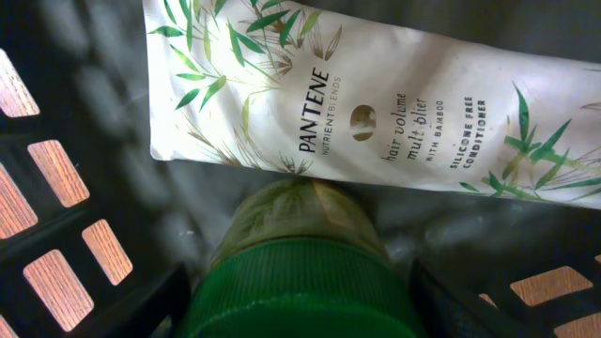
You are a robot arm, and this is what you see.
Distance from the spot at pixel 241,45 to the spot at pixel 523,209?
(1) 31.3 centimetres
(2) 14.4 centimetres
(2)

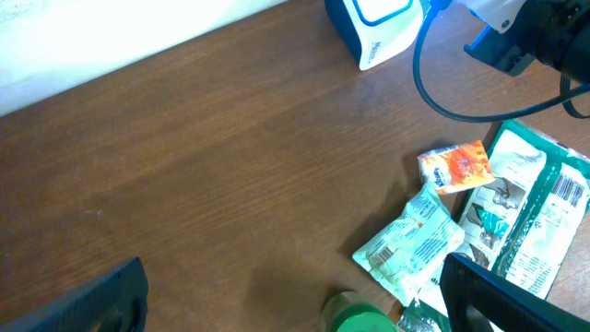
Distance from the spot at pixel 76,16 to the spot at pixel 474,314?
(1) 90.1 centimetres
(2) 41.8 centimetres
(2)

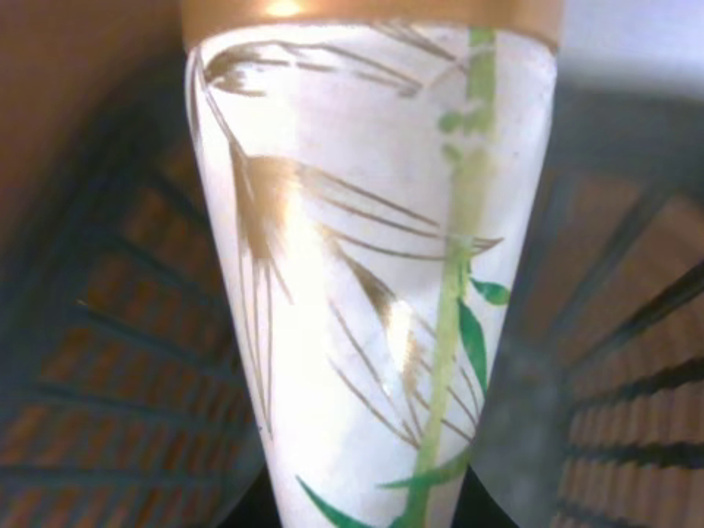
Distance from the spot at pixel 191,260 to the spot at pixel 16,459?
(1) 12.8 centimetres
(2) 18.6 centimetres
(1)

